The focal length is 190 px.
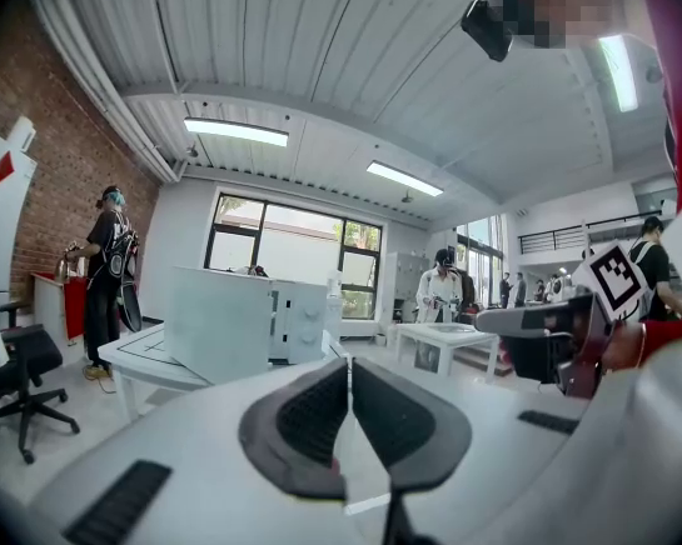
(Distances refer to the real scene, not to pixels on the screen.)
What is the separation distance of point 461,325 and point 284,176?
3298 millimetres

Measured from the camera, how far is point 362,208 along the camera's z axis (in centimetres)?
355.9

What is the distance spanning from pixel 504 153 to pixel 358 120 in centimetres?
184.1

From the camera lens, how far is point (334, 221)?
371.1 centimetres

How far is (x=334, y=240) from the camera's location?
369.5cm

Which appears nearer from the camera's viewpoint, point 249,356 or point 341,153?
point 249,356

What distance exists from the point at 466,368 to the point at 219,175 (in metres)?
4.859

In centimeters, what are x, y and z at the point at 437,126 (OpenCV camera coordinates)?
(102.3, -156.4, 157.4)

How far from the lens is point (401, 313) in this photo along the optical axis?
10.766 feet

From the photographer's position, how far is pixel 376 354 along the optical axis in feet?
8.767

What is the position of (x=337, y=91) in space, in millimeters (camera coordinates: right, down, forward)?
(-49, -1694, 1356)

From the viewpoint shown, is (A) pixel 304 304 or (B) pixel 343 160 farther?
(B) pixel 343 160

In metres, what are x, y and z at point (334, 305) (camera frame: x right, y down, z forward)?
(-0.098, 0.515, 2.898)

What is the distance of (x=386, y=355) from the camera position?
8.684 ft

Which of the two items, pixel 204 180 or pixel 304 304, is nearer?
pixel 304 304

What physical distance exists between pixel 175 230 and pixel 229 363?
11.253 ft

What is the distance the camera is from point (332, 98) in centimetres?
143.1

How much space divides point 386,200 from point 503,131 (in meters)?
2.326

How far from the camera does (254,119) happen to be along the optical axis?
1.712 metres

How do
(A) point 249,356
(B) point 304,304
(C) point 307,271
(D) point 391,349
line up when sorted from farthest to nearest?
1. (C) point 307,271
2. (D) point 391,349
3. (B) point 304,304
4. (A) point 249,356

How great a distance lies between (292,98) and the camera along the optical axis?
1390 millimetres

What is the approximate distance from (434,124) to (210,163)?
3290 mm

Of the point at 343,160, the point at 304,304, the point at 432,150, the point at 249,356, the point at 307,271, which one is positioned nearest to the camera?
the point at 249,356
